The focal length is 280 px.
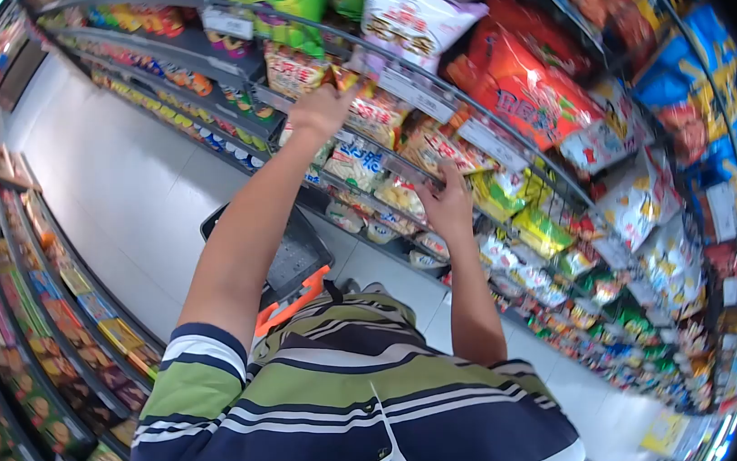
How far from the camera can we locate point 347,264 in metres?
1.542

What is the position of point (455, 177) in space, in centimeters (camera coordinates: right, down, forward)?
(15.5, -9.5, 47.4)

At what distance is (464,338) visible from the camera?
0.428 meters

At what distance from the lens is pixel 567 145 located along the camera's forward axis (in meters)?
0.360

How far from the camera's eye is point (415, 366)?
11.13 inches

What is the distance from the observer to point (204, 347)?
0.644 ft

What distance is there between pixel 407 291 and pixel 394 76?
64.50 inches

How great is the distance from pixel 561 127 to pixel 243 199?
391 mm

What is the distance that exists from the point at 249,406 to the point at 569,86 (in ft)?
1.505

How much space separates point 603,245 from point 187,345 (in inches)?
23.14

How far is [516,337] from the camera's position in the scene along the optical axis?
1.648 metres

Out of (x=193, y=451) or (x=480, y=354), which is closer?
(x=193, y=451)

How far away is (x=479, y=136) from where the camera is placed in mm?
331

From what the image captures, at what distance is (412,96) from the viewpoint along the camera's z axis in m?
0.323

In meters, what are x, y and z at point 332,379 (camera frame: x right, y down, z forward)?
(-0.036, 0.154, 0.258)

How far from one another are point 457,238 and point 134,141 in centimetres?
229.8

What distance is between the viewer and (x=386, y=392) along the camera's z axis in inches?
9.36

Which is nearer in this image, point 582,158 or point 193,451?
point 193,451

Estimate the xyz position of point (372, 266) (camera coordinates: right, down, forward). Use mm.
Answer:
(21, 207, 1583)

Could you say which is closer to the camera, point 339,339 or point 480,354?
point 339,339

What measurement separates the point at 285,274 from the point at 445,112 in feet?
4.353
